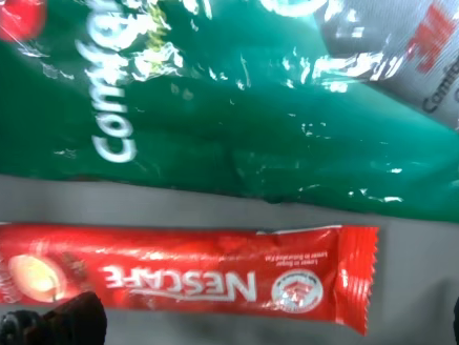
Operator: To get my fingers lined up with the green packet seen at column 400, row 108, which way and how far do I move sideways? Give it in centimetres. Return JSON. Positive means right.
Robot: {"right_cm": 2.9}
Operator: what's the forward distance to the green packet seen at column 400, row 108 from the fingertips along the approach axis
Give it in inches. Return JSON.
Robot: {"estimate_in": 0.4}
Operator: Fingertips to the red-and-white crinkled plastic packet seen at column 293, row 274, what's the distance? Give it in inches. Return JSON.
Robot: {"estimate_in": 0.4}
